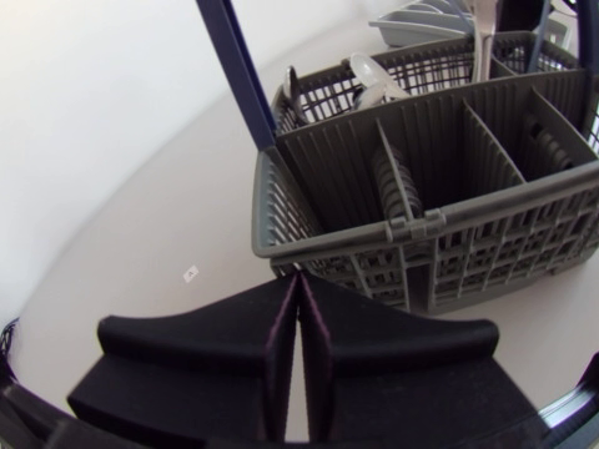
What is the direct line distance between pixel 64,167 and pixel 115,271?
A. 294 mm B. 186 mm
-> A
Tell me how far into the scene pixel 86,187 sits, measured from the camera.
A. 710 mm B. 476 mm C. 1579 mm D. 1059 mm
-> B
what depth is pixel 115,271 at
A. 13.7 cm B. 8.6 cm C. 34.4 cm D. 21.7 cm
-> C
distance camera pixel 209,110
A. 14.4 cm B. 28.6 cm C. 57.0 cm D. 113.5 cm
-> C
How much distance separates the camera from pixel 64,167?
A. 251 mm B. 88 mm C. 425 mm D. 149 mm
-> C
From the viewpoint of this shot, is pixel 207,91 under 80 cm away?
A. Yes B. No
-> A
